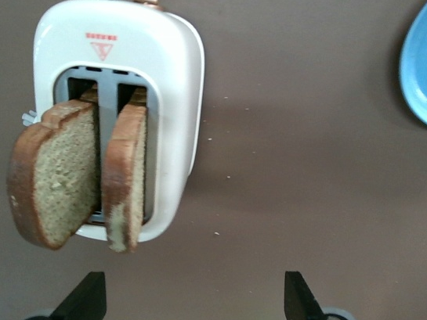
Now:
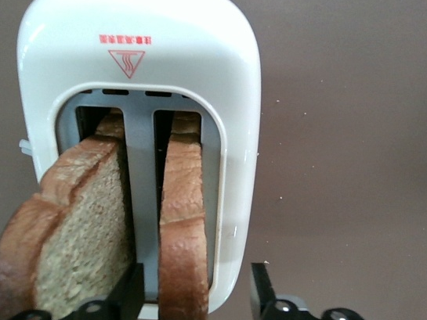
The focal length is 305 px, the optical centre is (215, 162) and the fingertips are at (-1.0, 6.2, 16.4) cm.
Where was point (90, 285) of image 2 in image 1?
[66, 192]
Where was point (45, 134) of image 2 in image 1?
[46, 95]
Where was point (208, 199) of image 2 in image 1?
[150, 146]
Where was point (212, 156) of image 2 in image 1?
[153, 115]
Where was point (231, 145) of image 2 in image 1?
[165, 108]
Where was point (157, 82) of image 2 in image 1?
[120, 64]
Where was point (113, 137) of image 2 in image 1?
[91, 101]
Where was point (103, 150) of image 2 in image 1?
[83, 105]
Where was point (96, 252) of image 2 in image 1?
[72, 170]
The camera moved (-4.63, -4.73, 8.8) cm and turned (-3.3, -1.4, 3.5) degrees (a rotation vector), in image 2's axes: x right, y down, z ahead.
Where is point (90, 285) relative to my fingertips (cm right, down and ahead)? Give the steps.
Match in image 1: (66, 192)
Lens distortion: small
With the camera's turn undone = (66, 192) rotated by (3.3, 1.4, -3.5) degrees = (77, 183)
Disparity in y = 183 - 285 = -102 px
Pixels from centre = 183 - 162 = 21 px
Depth = (focal length * move down - pixels from centre * move ahead) / disparity = (305 * (-4.73) - 21 * 8.8) / (-102) = (-1442.65 - 184.8) / (-102) = -1627.45 / (-102) = 16.0 cm
Right of the camera = (x - centre x) * depth / focal length = (90 - 215) * 16.0 / 305 = -6.6 cm
Down from the camera = (y - centre y) * depth / focal length = (285 - 162) * 16.0 / 305 = 6.5 cm
From the fingertips = (right, down, depth) - fingertips = (-6.6, 6.5, 16.0) - (-1.0, 6.2, 16.4) = (-5.6, 0.3, -0.4) cm
If I closed now, would that point be between the fingertips? no
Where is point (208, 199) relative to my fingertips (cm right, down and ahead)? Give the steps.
Match in image 1: (150, 146)
Lens distortion: small
With the camera's turn undone = (150, 146) rotated by (3.3, 1.4, -3.5) degrees = (156, 132)
Disparity in y = 132 - 199 = -67 px
Pixels from centre = 132 - 162 = -30 px
Depth = (focal length * move down - pixels from centre * move ahead) / disparity = (305 * (-4.73) - (-30) * 8.8) / (-67) = (-1442.65 - (-264)) / (-67) = -1178.65 / (-67) = 17.6 cm
Right of the camera = (x - centre x) * depth / focal length = (208 - 215) * 17.6 / 305 = -0.4 cm
Down from the camera = (y - centre y) * depth / focal length = (199 - 162) * 17.6 / 305 = 2.1 cm
From the fingertips = (right, down, depth) - fingertips = (-0.4, 2.1, 17.6) - (-1.0, 6.2, 16.4) = (0.6, -4.1, 1.2) cm
If I closed now, would that point be between the fingertips? no
